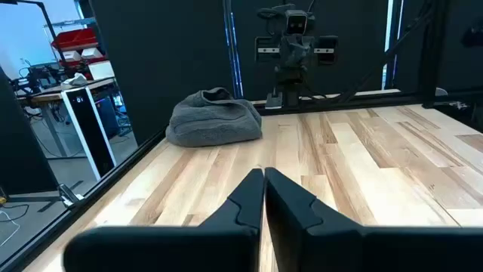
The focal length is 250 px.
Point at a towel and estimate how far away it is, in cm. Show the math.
Position in the image: (215, 120)
Endpoints: (169, 123), (255, 110)
Apparent size = sqrt((255 - 169)**2 + (123 - 110)**2) = 87 px
Physical size ~ 22.7 cm
Depth = focal length * physical size / apparent size = 250 * 22.7 / 87 = 65.2 cm
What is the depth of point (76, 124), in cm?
178.2
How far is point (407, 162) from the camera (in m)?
0.425
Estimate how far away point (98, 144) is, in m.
1.921
